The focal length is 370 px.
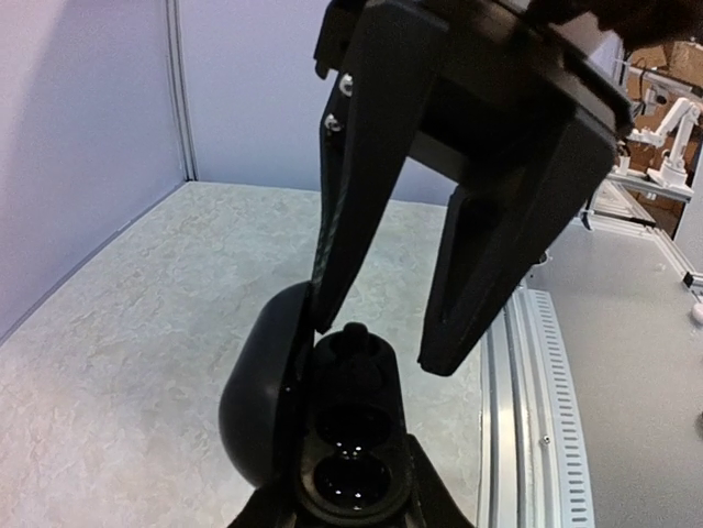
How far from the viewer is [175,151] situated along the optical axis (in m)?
0.888

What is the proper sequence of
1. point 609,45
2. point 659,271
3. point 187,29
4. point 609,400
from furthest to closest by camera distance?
point 187,29 → point 659,271 → point 609,45 → point 609,400

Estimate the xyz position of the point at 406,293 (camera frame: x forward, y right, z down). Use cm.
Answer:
(55.6, 8.8, 5.1)

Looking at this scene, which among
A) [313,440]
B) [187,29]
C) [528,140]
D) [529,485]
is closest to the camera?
[313,440]

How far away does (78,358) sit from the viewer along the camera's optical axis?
418 mm

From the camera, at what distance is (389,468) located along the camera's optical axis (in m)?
0.068

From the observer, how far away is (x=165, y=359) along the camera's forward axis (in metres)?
0.435

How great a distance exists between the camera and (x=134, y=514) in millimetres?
265

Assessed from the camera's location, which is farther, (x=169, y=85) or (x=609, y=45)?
(x=169, y=85)

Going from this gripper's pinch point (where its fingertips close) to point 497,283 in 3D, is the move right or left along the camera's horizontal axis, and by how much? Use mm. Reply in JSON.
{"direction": "right", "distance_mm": 36}

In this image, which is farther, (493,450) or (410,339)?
(410,339)

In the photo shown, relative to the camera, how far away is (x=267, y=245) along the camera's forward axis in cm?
65.8

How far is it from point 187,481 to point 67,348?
0.294 meters

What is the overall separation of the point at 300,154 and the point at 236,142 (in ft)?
0.575

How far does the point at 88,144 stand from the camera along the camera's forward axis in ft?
1.953

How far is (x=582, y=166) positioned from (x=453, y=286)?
0.049 m

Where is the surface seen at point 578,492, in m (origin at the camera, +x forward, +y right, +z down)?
(0.285, 0.238, 0.241)

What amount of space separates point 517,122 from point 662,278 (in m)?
0.780

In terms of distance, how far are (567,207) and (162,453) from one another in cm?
41.3

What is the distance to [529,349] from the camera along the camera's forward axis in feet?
1.498

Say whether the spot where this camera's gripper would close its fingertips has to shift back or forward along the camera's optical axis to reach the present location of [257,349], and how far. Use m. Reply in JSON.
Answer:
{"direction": "back", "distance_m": 0.018}

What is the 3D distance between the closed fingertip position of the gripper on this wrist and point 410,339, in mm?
397

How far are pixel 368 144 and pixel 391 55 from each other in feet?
0.067

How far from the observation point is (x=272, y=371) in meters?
0.068

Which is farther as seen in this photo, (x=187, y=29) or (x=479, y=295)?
(x=187, y=29)

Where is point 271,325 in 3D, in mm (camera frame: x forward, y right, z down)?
(82, -17, 15)

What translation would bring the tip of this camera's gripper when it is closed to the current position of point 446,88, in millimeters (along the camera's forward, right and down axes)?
(10, 29, -104)
